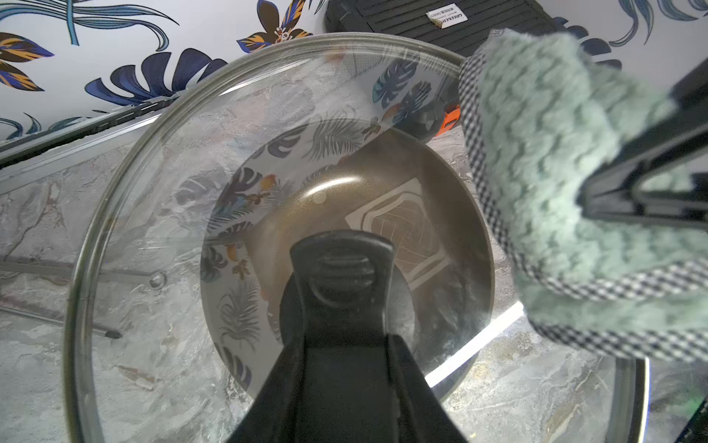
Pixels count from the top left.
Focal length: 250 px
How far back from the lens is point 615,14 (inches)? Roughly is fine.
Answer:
Point 615,14 sits about 19in away.
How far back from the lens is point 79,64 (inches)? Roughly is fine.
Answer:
Point 79,64 sits about 13in away.
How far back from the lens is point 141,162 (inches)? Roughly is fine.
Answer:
Point 141,162 sits about 5in away.
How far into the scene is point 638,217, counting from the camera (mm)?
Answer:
I'd estimate 64mm.
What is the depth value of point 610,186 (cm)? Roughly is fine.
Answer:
About 6cm.
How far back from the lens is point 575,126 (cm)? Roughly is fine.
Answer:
It's about 6cm away.
